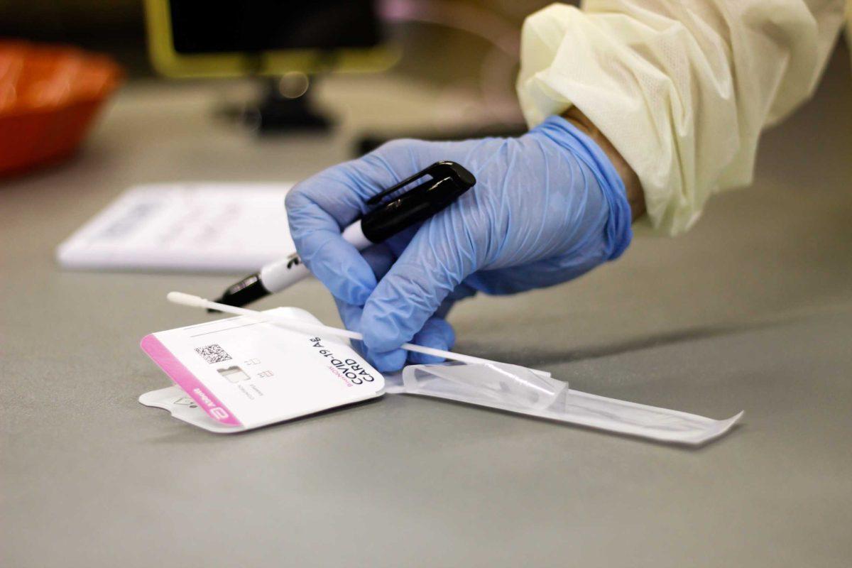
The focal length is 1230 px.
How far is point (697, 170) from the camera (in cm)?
63.5
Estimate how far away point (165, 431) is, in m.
0.53
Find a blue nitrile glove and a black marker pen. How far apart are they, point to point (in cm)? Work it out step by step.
Blue nitrile glove: at (468, 239), depth ≈ 56.0 cm
Black marker pen: at (365, 228), depth ≈ 57.1 cm
Difference across the image ≈ 4.8 cm
Depth difference = 57.1 − 56.0 = 1.1 cm
Total distance = √(difference across the image² + depth difference²) = √(4.8² + 1.1²) = 4.9 cm
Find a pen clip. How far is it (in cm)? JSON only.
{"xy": [403, 184], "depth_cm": 56.4}
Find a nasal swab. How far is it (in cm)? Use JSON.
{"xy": [312, 328], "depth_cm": 56.7}
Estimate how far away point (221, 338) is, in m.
0.56
